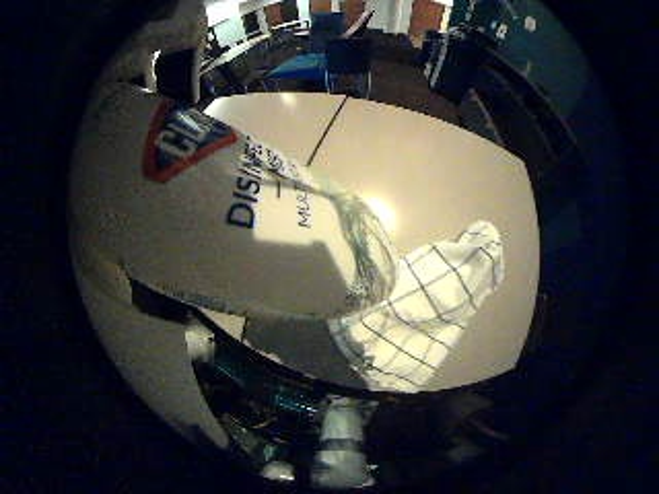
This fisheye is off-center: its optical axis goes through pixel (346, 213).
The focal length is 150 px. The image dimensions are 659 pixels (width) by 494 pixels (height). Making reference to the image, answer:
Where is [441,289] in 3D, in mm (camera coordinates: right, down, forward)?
(137, 120, 192)

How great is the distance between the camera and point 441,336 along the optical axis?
0.230 metres

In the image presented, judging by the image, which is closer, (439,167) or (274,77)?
(439,167)

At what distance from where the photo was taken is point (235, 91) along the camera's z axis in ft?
4.389

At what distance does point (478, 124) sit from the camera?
48.94 inches

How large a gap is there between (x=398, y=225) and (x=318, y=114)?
0.453 metres

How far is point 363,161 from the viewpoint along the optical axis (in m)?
0.407

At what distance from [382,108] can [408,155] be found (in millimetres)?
239

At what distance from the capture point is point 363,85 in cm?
168.1

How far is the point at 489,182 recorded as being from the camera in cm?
38.4

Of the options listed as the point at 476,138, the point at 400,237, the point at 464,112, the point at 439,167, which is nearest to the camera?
the point at 400,237

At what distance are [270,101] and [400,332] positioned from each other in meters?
0.870

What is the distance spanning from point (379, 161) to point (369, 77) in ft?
5.304

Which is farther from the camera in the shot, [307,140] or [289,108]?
[289,108]

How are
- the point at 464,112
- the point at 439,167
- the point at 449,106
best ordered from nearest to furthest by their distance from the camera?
the point at 439,167 < the point at 464,112 < the point at 449,106

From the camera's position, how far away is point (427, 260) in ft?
0.789

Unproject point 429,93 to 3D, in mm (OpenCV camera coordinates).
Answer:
(1300, -1847, 1966)

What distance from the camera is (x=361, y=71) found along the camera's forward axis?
1216 millimetres

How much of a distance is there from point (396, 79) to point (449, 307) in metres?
3.155

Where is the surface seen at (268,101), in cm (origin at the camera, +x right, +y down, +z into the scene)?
(-35.1, -46.4, 54.8)

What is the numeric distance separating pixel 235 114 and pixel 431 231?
2.888ft

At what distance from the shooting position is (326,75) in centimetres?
124.6

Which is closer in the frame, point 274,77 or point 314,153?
point 314,153
